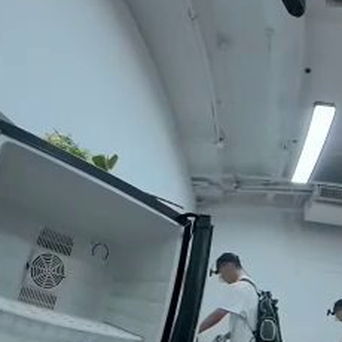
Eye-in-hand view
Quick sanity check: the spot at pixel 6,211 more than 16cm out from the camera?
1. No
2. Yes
2
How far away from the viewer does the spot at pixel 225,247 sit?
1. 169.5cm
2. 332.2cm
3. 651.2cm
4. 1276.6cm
2
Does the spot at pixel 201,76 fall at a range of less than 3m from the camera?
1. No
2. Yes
2
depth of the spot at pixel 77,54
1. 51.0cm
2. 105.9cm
2
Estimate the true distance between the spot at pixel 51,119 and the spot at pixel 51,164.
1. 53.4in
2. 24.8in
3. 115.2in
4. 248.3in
2
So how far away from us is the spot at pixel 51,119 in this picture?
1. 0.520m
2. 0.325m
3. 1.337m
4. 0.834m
4
